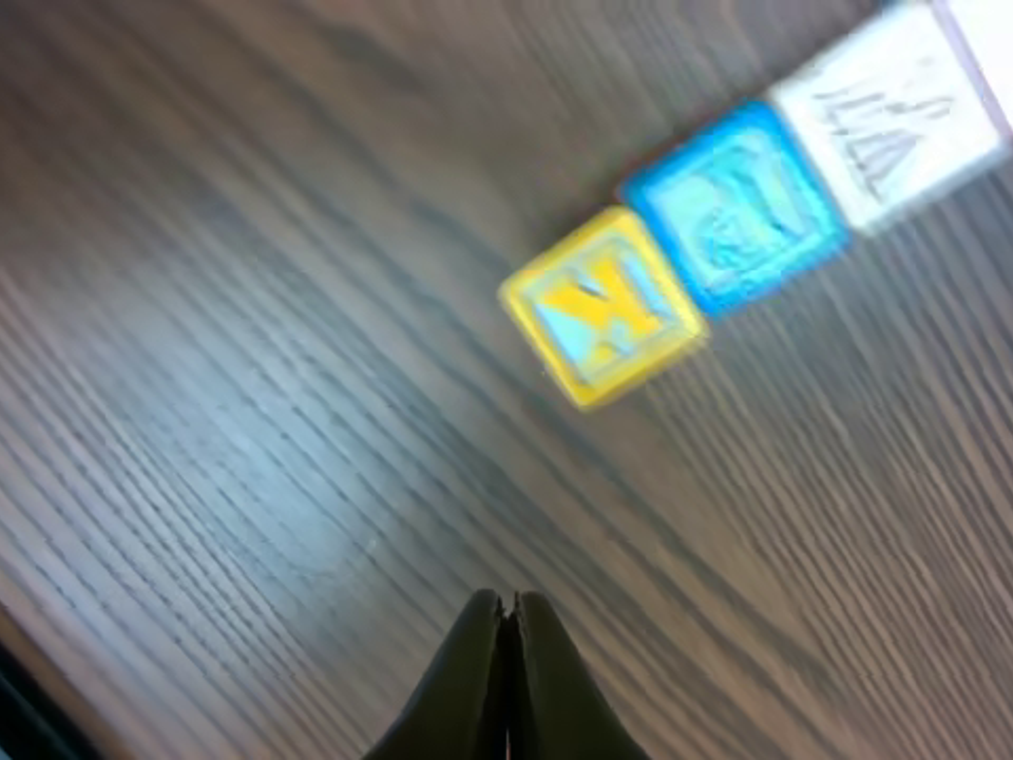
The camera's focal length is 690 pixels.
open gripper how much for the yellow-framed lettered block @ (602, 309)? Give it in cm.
3.0 centimeters

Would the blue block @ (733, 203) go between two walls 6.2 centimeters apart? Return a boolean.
True

